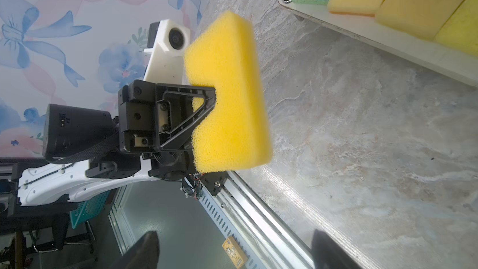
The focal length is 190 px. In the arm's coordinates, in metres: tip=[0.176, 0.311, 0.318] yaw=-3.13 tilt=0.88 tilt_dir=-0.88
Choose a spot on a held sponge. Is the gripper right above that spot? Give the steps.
Held sponge: pixel (233, 84)
Going straight down, the gripper lands at: (338, 187)
Gap right in the picture ≈ -0.026 m
Gap up in the picture ≈ 0.094 m
Picture right, in the arm's axes = (cos(yaw), sin(yaw)) = (cos(-3.13), sin(-3.13)) = (-1.000, -0.012)
Picture up, in the arm's axes = (-sin(yaw), cos(yaw)) = (0.012, -1.000)
Move = gap right × picture right + gap up × picture up = -0.026 × (-1.000, -0.012) + 0.094 × (0.012, -1.000) = (0.027, -0.094) m
Goal = tip + move = (0.176, 0.311) + (0.027, -0.094) = (0.203, 0.217) m
Length of the move = √(0.027² + (-0.094)²) = 0.098 m
Lined up (within 0.02 m)? 0.098 ≥ 0.02, so no
